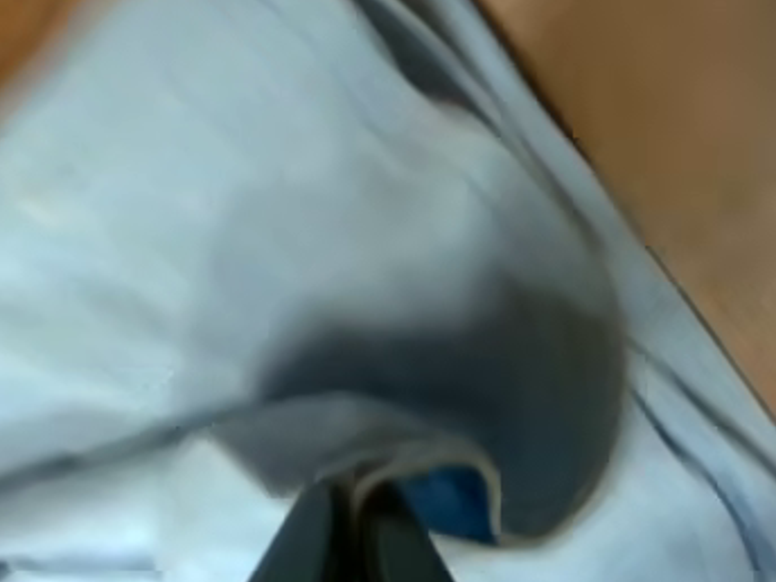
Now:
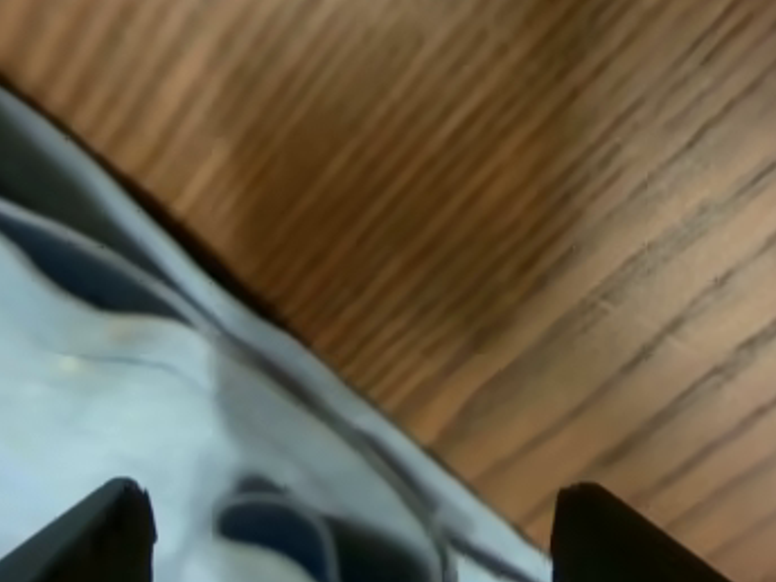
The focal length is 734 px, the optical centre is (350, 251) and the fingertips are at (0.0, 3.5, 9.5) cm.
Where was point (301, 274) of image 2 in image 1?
[590, 68]
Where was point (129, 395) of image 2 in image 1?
[417, 193]
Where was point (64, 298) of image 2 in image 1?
[390, 73]
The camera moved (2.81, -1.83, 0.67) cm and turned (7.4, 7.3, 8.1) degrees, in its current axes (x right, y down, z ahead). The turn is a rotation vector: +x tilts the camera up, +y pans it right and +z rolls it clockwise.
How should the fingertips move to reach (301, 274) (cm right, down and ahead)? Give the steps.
In image 1: (590, 68)
Lens distortion: small
Without the rotation = (590, 68) rotated by (-7.4, -7.3, -8.1) degrees = (466, 146)
Disparity in x = 466 - 301 = 165 px
Pixels from centre = 466 - 350 = 116 px
Depth = (focal length × move right - pixels from centre × move ahead) / disparity = (734 × 2.81 - 116 × 0.67) / 165 = (2062.54 - 77.72) / 165 = 1984.82 / 165 = 12.0 cm
Right of the camera = (x - centre x) × depth / focal length = (301 - 350) × 12.0 / 734 = -0.8 cm
Down from the camera = (y - centre y) × depth / focal length = (274 - 251) × 12.0 / 734 = 0.4 cm
Offset = (right, down, depth) - fingertips = (-0.8, 0.4, 12.0) - (0.0, 3.5, 9.5) = (-0.8, -3.1, 2.5) cm
Would the fingertips close on that exact spot? no
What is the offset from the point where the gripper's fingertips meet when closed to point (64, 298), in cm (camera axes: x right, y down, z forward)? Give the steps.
In image 1: (390, 73)
Lens distortion: small
Without the rotation = (390, 73) rotated by (-7.4, -7.3, -8.1) degrees = (278, 173)
Disparity in x = 278 - 64 = 214 px
Pixels from centre = 278 - 350 = -72 px
Depth = (focal length × move right - pixels from centre × move ahead) / disparity = (734 × 2.81 - (-72) × 0.67) / 214 = (2062.54 - (-48.24)) / 214 = 2110.78 / 214 = 9.9 cm
Right of the camera = (x - centre x) × depth / focal length = (64 - 350) × 9.9 / 734 = -3.9 cm
Down from the camera = (y - centre y) × depth / focal length = (298 - 251) × 9.9 / 734 = 0.6 cm
Offset = (right, down, depth) - fingertips = (-3.9, 0.6, 9.9) - (0.0, 3.5, 9.5) = (-3.9, -2.9, 0.4) cm
Would the fingertips close on that exact spot? no
